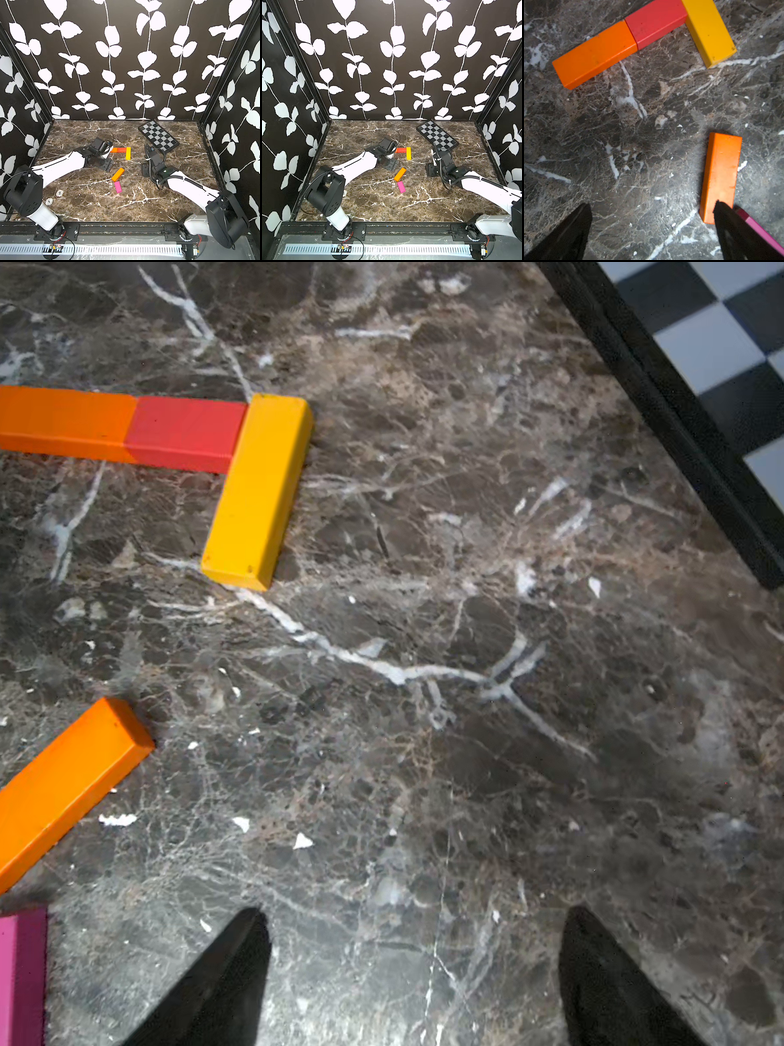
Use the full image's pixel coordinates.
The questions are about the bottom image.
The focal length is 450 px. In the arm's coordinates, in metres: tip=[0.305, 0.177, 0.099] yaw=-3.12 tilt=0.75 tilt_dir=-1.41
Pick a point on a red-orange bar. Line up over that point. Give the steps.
Red-orange bar: at (184, 435)
Going straight down, the gripper lands at: (439, 870)
Error right in the picture ~ -0.124 m
Error up in the picture ~ 0.190 m
Picture right, in the arm's axes = (cos(yaw), sin(yaw)) = (cos(-3.12), sin(-3.12)) = (-1.000, -0.022)
Picture up, in the arm's axes = (-sin(yaw), cos(yaw)) = (0.022, -1.000)
Move = error right * picture right + error up * picture up = -0.124 * (-1.000, -0.022) + 0.190 * (0.022, -1.000) = (0.128, -0.187) m
Target = tip + move = (0.305, 0.177) + (0.128, -0.187) = (0.433, -0.010) m
Length of the move = sqrt(0.128**2 + (-0.187)**2) = 0.227 m
Lined up already (within 0.02 m)? 0.227 >= 0.02, so no
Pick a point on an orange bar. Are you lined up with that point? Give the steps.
Orange bar: at (61, 423)
Going straight down, the gripper lands at: (439, 870)
Error right in the picture ~ -0.195 m
Error up in the picture ~ 0.202 m
Picture right, in the arm's axes = (cos(yaw), sin(yaw)) = (cos(-3.12), sin(-3.12)) = (-1.000, -0.022)
Picture up, in the arm's axes = (-sin(yaw), cos(yaw)) = (0.022, -1.000)
Move = error right * picture right + error up * picture up = -0.195 * (-1.000, -0.022) + 0.202 * (0.022, -1.000) = (0.199, -0.198) m
Target = tip + move = (0.305, 0.177) + (0.199, -0.198) = (0.504, -0.021) m
Length of the move = sqrt(0.199**2 + (-0.198)**2) = 0.281 m
Lined up (within 0.02 m)? 0.281 >= 0.02, so no
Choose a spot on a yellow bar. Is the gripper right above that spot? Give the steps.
Yellow bar: at (256, 490)
Going straight down, the gripper lands at: (439, 870)
Error right in the picture ~ -0.084 m
Error up in the picture ~ 0.158 m
Picture right, in the arm's axes = (cos(yaw), sin(yaw)) = (cos(-3.12), sin(-3.12)) = (-1.000, -0.022)
Picture up, in the arm's axes = (-sin(yaw), cos(yaw)) = (0.022, -1.000)
Move = error right * picture right + error up * picture up = -0.084 * (-1.000, -0.022) + 0.158 * (0.022, -1.000) = (0.087, -0.156) m
Target = tip + move = (0.305, 0.177) + (0.087, -0.156) = (0.392, 0.021) m
Length of the move = sqrt(0.087**2 + (-0.156)**2) = 0.179 m
Lined up (within 0.02 m)? 0.179 >= 0.02, so no
